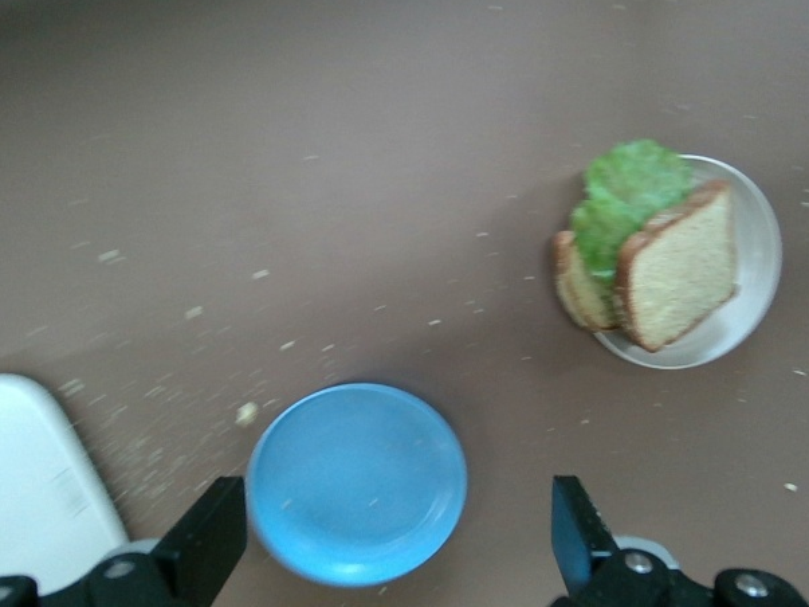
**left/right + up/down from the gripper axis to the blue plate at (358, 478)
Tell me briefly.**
It's 6.2 cm to the left and 14.6 cm down.

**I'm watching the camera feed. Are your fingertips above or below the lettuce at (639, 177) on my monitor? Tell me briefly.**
The fingertips appear below the lettuce at (639, 177) in the photo.

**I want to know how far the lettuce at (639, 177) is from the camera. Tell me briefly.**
Looks like 43.2 cm.

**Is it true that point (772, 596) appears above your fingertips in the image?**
No.

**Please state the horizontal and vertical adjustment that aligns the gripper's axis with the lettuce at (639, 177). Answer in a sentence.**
The offset is 18.1 cm to the right and 13.2 cm up.

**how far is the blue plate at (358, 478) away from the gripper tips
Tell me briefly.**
Something like 35.7 cm.

